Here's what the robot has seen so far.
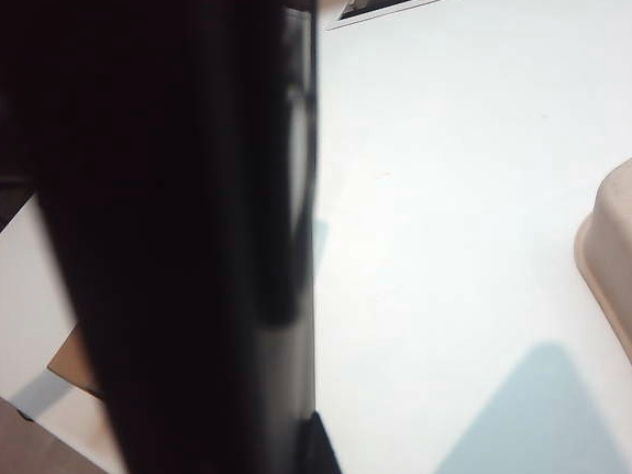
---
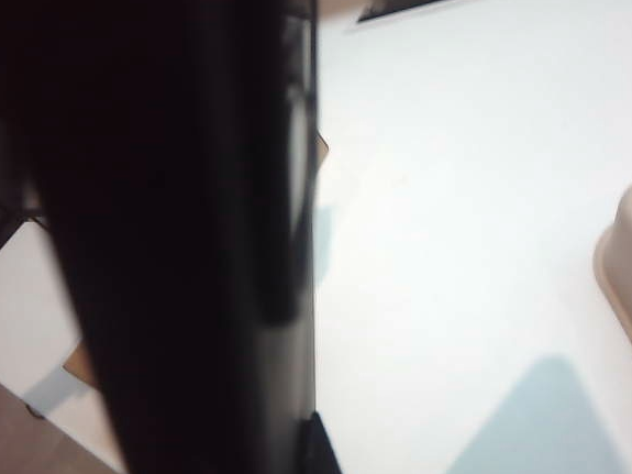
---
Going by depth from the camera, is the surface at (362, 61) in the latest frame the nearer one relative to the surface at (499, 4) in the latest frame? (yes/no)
no
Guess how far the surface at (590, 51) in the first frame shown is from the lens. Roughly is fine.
38 centimeters.
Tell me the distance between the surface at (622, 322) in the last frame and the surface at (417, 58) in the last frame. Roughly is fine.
Estimated: 36 centimeters.
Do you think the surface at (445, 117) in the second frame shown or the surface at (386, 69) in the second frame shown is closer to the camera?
The surface at (445, 117) in the second frame shown is closest.
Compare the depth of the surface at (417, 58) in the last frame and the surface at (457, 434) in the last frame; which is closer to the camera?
The nearer one is the surface at (457, 434) in the last frame.
